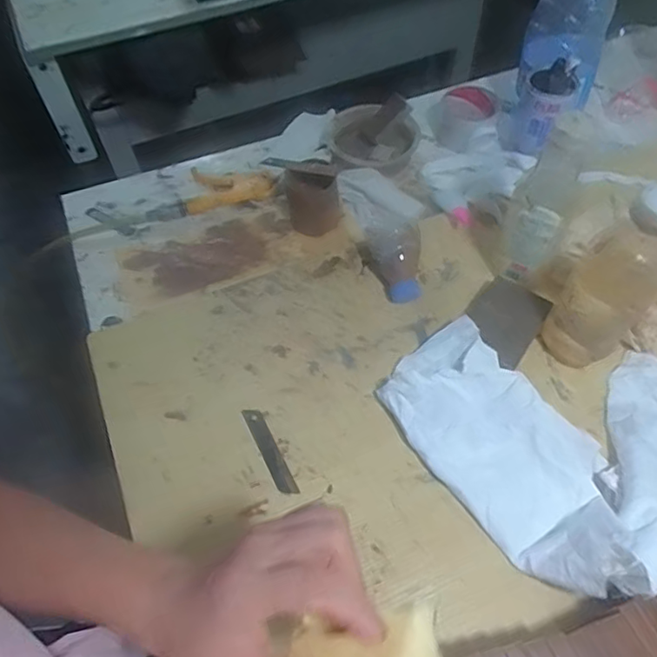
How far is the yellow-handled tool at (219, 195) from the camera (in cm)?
75.4
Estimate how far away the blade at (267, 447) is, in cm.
56.0
